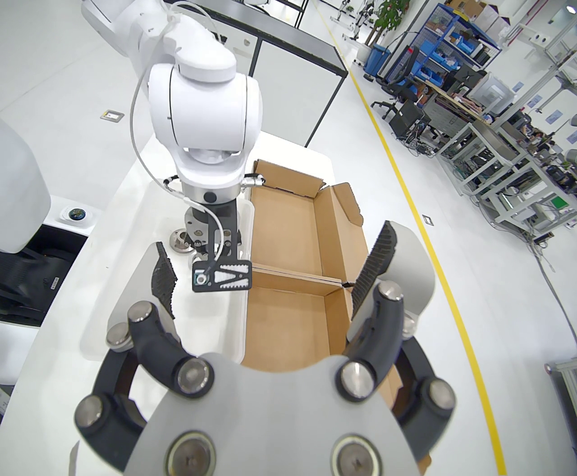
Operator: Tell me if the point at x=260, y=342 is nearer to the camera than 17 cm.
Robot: nope
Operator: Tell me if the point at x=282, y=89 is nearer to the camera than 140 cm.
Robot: yep
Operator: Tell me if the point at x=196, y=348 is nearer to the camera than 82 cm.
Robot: yep
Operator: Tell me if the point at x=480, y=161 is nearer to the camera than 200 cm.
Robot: nope
